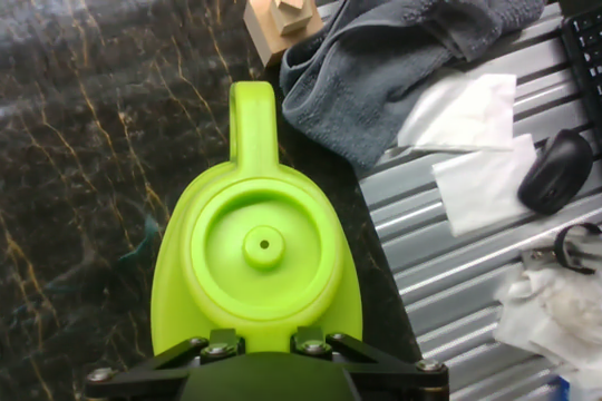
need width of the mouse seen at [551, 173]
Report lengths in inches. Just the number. 2.3
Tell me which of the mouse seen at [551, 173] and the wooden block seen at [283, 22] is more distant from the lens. mouse
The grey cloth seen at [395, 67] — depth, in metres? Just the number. 0.532
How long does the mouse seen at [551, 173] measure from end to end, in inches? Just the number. 4.1
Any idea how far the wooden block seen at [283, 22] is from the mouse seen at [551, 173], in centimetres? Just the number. 35.3
